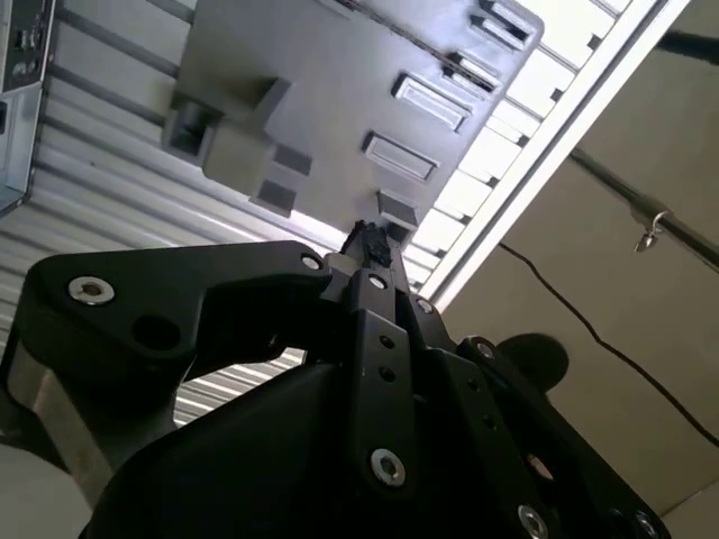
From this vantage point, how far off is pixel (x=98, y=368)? 64 mm
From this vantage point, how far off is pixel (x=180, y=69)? 314 mm
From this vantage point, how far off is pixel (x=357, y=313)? 98 mm
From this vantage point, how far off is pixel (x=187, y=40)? 304 mm
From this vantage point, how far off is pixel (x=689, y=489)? 2155 mm
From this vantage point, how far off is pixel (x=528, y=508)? 66 mm
